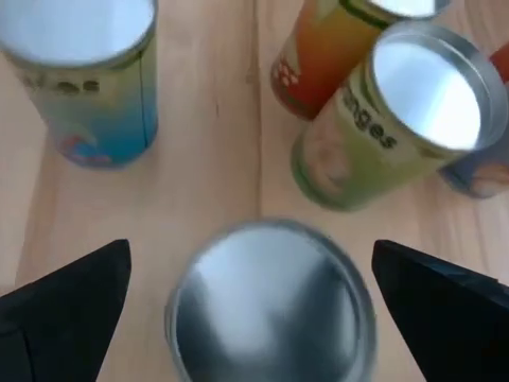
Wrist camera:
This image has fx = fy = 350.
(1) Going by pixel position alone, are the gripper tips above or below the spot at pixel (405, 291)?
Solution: The gripper tips appear above the spot at pixel (405, 291) in the shot.
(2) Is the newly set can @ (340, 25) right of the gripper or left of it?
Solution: Right, I think.
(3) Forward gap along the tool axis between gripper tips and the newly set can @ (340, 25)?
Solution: About 0.101 meters, forward only.
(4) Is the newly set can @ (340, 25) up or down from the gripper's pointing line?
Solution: You'd move up.
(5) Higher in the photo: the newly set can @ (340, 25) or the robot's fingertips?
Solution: In the photo, the newly set can @ (340, 25) appears higher than the robot's fingertips.
